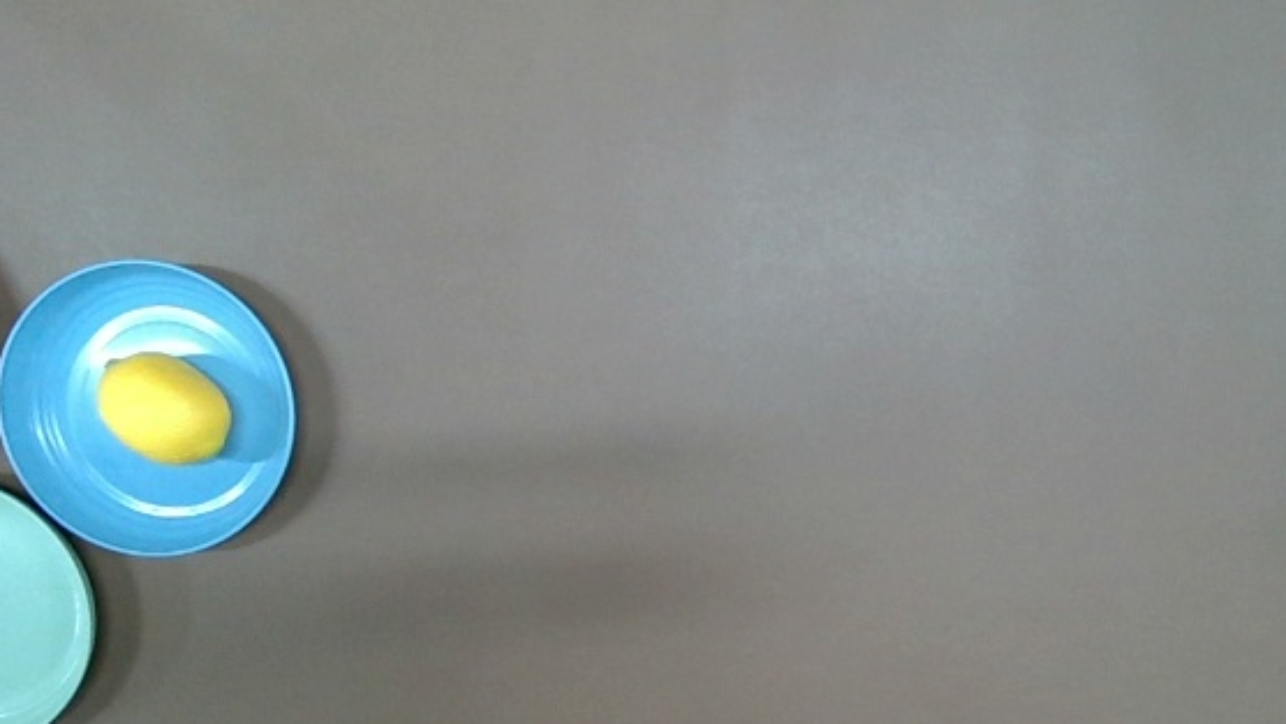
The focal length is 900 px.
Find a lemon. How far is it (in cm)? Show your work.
Position in the image: (163, 405)
Opposite edges: (141, 452), (186, 363)
Size in the image = sqrt((186 - 141)**2 + (452 - 363)**2) = 100 px
True size ~ 6.1 cm
Depth = focal length * true size / size in the image = 900 * 6.1 / 100 = 54.9 cm
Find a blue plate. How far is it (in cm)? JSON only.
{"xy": [70, 479], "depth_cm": 59.5}
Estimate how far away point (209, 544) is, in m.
0.594
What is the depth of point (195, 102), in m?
0.584
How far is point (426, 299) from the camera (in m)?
0.599
